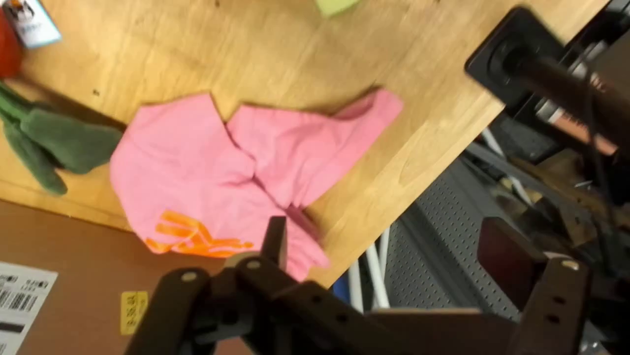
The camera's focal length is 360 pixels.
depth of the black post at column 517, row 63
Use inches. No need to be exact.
Somewhere near 14in.
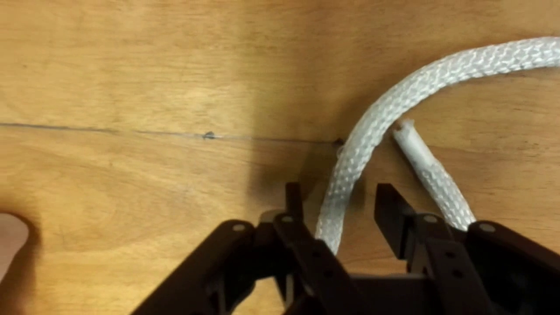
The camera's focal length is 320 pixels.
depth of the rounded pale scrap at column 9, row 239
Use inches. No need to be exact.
Somewhere near 7in.
